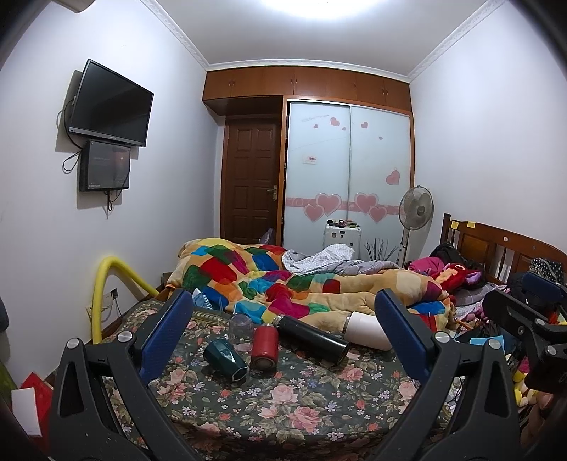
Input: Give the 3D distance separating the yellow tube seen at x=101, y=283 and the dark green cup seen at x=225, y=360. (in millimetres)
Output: From the yellow tube seen at x=101, y=283 to the dark green cup seen at x=225, y=360 it is 1123 millimetres.
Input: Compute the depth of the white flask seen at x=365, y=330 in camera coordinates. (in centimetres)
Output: In this image, the depth of the white flask seen at x=365, y=330 is roughly 46.7 centimetres.
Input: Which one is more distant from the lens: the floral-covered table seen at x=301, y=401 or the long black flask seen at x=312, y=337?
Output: Of the floral-covered table seen at x=301, y=401 and the long black flask seen at x=312, y=337, the more remote from the camera is the long black flask.
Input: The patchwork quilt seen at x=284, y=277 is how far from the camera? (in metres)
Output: Relative to the camera, the patchwork quilt seen at x=284, y=277 sits at a depth of 1.084 metres.
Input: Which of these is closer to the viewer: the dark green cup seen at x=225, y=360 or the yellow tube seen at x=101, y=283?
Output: In the depth comparison of the dark green cup seen at x=225, y=360 and the yellow tube seen at x=101, y=283, the closer one is the dark green cup.
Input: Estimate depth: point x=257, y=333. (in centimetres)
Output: Relative to the camera, point x=257, y=333 sits at a depth of 47.9 centimetres.
